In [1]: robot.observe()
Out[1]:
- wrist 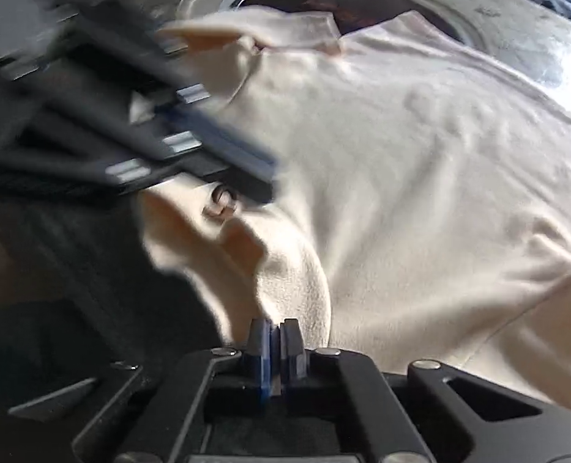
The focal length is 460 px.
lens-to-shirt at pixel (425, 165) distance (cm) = 27.0
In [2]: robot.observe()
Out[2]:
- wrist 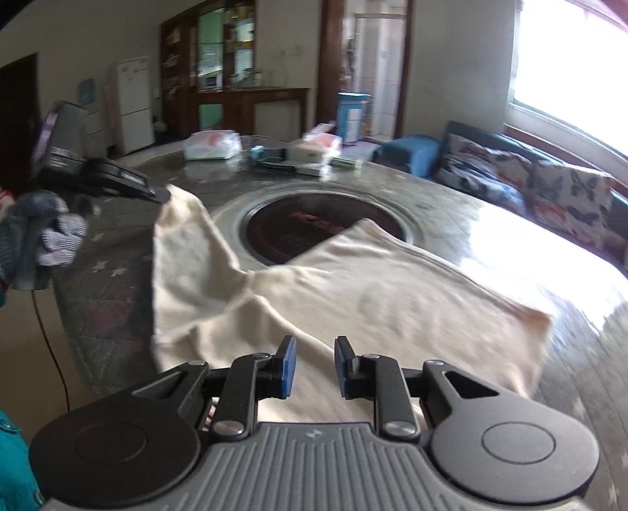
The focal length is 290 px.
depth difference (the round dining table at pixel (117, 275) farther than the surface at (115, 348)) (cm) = 8.2
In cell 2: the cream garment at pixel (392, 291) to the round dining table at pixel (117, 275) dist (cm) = 32.4
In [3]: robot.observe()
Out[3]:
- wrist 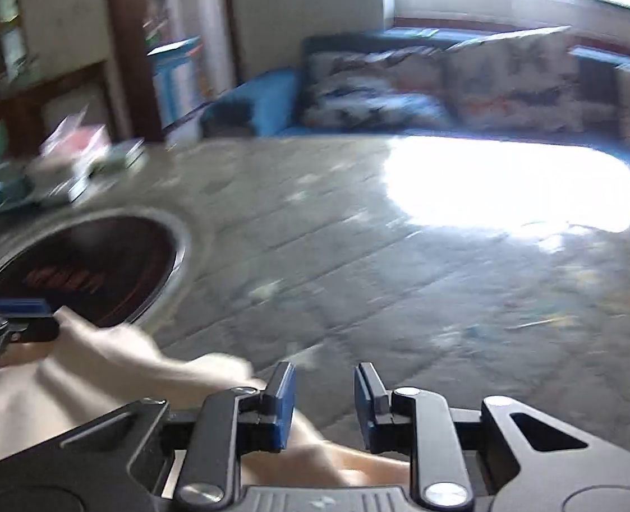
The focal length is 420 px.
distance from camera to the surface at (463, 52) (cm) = 163.4
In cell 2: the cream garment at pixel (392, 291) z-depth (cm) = 29.7
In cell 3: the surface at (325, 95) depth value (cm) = 172.7
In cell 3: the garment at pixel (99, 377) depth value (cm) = 18.7
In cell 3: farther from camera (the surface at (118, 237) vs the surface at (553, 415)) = surface at (118, 237)
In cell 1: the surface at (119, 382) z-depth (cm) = 8.1
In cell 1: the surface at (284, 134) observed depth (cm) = 27.1
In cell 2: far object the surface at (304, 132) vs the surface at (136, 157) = surface at (136, 157)
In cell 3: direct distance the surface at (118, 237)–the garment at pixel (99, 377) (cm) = 23.9
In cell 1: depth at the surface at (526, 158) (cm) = 28.5
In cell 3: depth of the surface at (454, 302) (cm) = 26.7
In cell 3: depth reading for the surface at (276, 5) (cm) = 186.7
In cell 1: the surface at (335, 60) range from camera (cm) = 34.6
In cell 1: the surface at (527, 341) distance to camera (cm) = 18.8
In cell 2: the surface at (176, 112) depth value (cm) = 361.5
